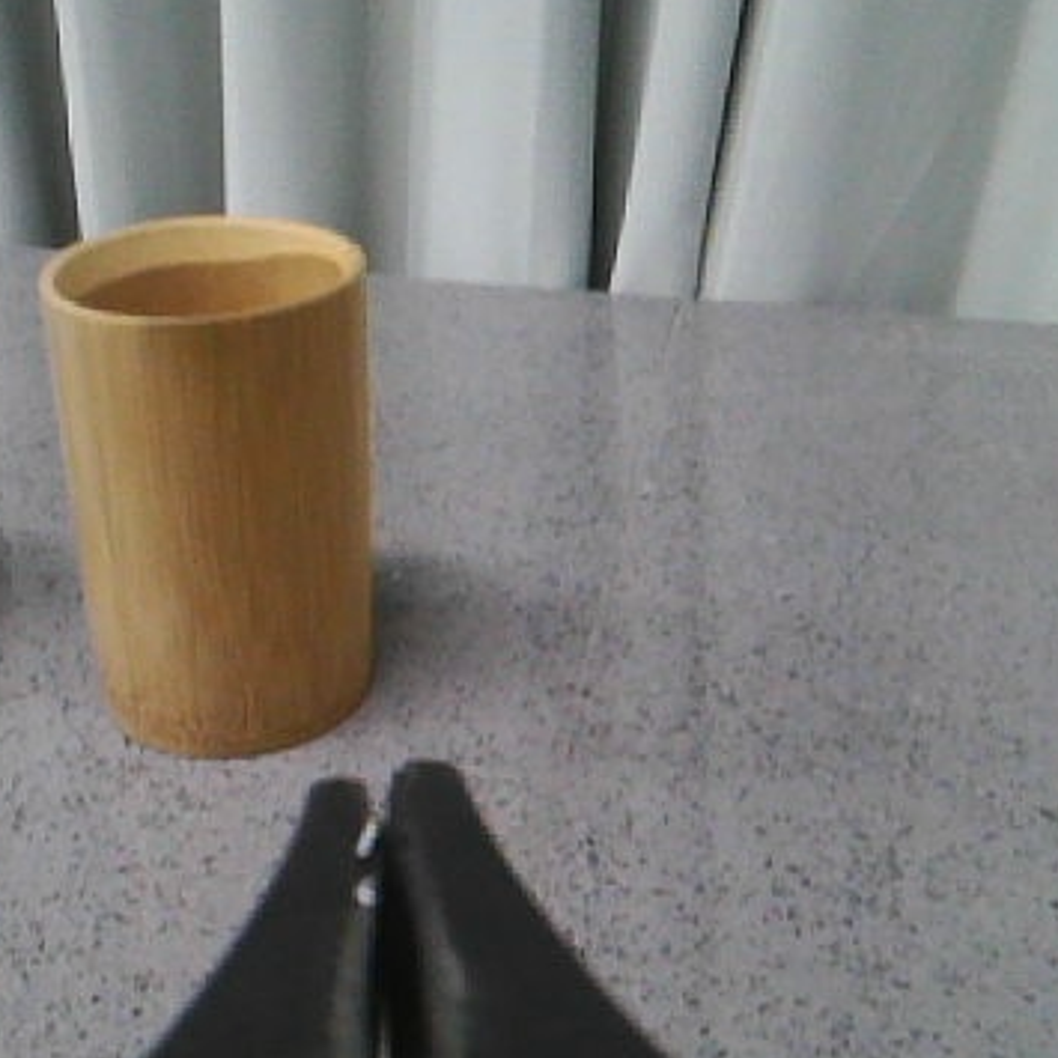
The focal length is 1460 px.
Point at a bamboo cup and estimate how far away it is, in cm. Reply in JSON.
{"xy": [201, 335], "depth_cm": 33.8}
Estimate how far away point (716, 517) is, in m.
0.515
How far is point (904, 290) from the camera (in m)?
0.706
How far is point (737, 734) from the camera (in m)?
0.405
